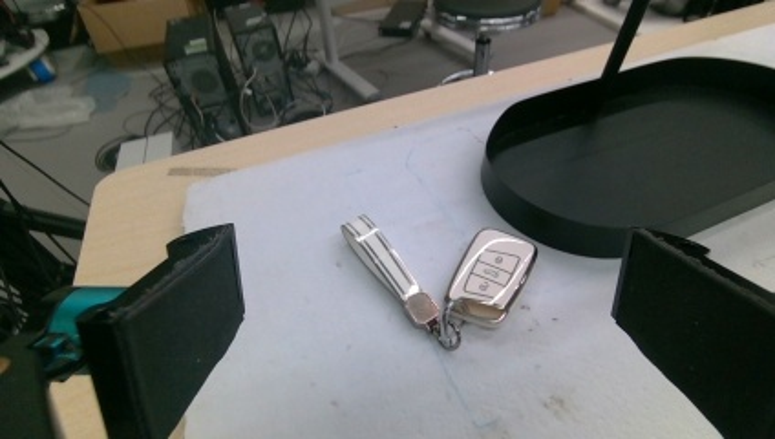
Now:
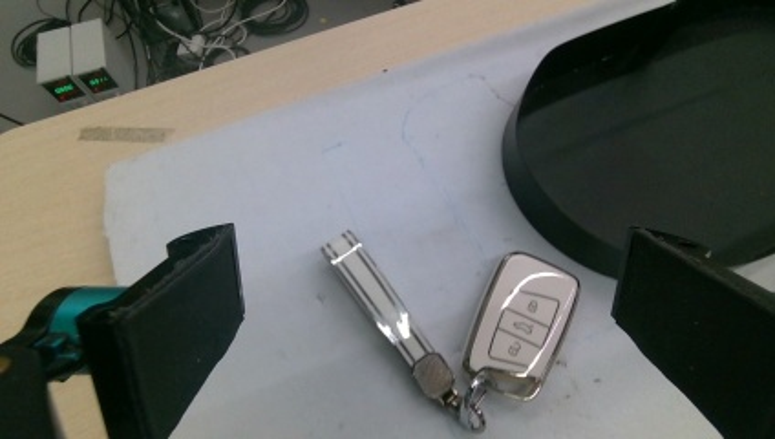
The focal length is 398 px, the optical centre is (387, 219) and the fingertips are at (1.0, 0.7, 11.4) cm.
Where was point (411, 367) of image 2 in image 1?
[404, 302]
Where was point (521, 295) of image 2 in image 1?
[489, 252]
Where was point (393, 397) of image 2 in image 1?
[391, 328]
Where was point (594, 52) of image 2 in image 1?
[549, 112]
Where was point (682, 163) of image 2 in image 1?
[623, 179]
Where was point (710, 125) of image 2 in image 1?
[644, 156]
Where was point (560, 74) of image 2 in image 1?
[525, 125]
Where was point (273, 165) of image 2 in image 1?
[308, 183]
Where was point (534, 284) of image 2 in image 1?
[499, 245]
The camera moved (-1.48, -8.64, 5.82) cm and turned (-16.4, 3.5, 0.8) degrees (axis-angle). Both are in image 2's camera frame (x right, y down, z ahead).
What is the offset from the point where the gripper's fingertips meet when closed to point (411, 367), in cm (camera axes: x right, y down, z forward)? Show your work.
Same point in image 1: (404, 302)
Lens distortion: small
Without the rotation = (404, 302) rotated by (16.4, -3.5, -0.8) degrees = (380, 187)
Shift in y = 187 − 367 = -180 px
Pixels from centre = 187 − 219 = -32 px
Depth = (focal length × move down − pixels from centre × move ahead) / shift = (398 × (-8.64) − (-32) × 5.82) / (-180) = (-3438.72 − (-186.24)) / (-180) = -3252.48 / (-180) = 18.1 cm
Right of the camera = (x − centre x) × depth / focal length = (411 − 387) × 18.1 / 398 = 1.1 cm
Down from the camera = (y − centre y) × depth / focal length = (367 − 219) × 18.1 / 398 = 6.7 cm
Offset = (right, down, depth) − fingertips = (1.1, 6.7, 18.1) − (1.0, 0.7, 11.4) = (0.1, 6.0, 6.7) cm
Would the fingertips close on that exact spot? no
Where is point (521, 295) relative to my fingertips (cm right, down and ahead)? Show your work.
Same point in image 1: (489, 252)
Lens distortion: small
Without the rotation = (489, 252) rotated by (16.4, -3.5, -0.8) degrees = (465, 136)
Shift in y = 136 − 295 = -159 px
Pixels from centre = 136 − 219 = -83 px
Depth = (focal length × move down − pixels from centre × move ahead) / shift = (398 × (-8.64) − (-83) × 5.82) / (-159) = (-3438.72 − (-483.06)) / (-159) = -2955.66 / (-159) = 18.6 cm
Right of the camera = (x − centre x) × depth / focal length = (521 − 387) × 18.6 / 398 = 6.3 cm
Down from the camera = (y − centre y) × depth / focal length = (295 − 219) × 18.6 / 398 = 3.6 cm
Offset = (right, down, depth) − fingertips = (6.3, 3.6, 18.6) − (1.0, 0.7, 11.4) = (5.3, 2.9, 7.2) cm
Would the fingertips close on that exact spot? no
